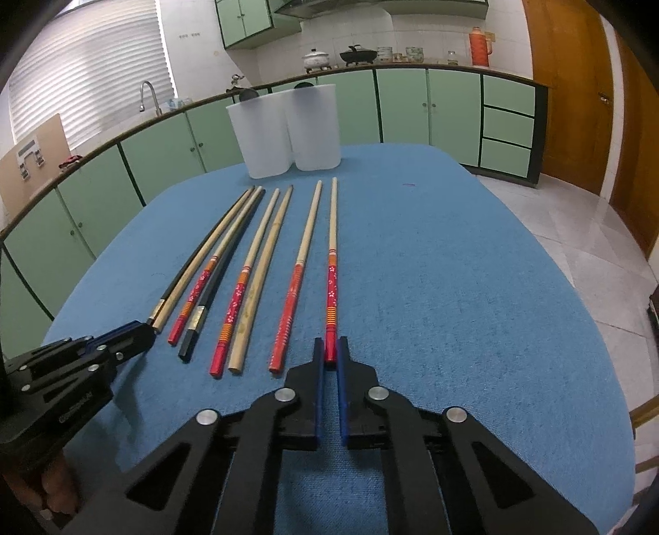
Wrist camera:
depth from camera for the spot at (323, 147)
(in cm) 31.4 cm
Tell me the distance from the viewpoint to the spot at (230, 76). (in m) 1.776 m
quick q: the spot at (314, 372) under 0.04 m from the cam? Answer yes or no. no
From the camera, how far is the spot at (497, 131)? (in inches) 46.6 in
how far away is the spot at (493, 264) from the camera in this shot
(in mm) 158 mm
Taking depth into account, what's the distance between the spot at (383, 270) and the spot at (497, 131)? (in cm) 177.2 cm
